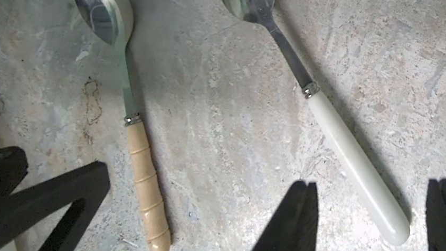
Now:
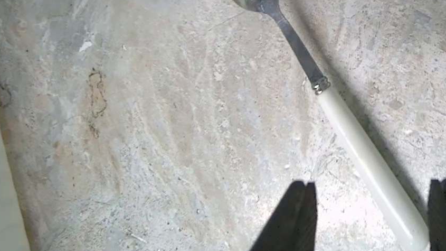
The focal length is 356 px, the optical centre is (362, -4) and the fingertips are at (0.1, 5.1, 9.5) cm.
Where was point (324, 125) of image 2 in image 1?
[313, 128]
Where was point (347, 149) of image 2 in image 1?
[335, 150]
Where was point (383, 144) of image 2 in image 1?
[368, 145]
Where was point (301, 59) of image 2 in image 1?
[292, 66]
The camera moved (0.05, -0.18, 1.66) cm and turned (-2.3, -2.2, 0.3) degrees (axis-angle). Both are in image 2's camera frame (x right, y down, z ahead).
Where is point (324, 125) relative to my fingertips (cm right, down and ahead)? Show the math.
Match in image 1: (313, 128)
Lens distortion: small, but non-square pixels can throw off triangulation
Depth ≈ 18.3 cm
Right of the camera ≈ -2.0 cm
Down from the camera ≈ 6.2 cm
Offset = (right, down, depth) - fingertips = (-2.0, 6.2, 18.3) - (0.1, 5.1, 9.5) = (-2.1, 1.1, 8.8) cm
Between the fingers? no
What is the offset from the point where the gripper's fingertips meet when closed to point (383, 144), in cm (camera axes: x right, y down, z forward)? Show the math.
Match in image 1: (368, 145)
Lens distortion: small, but non-square pixels can throw off triangulation
Depth ≈ 17.5 cm
Right of the camera ≈ 1.0 cm
Down from the camera ≈ 6.8 cm
Offset = (right, down, depth) - fingertips = (1.0, 6.8, 17.5) - (0.1, 5.1, 9.5) = (0.9, 1.7, 8.0) cm
Between the fingers? no
